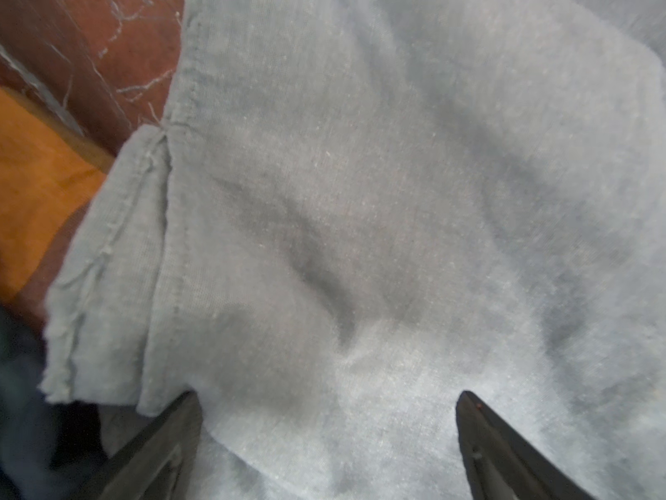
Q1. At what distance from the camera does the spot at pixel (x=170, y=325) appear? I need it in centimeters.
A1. It's 8.4 cm away.

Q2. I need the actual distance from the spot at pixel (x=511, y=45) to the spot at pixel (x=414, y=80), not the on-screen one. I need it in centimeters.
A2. It's about 3.5 cm.

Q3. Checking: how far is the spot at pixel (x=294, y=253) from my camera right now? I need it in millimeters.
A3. Maybe 114 mm.

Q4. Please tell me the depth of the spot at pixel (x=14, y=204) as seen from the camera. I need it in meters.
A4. Somewhere near 0.074 m.

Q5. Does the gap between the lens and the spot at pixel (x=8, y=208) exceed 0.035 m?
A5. Yep

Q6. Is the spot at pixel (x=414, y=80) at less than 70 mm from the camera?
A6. Nope

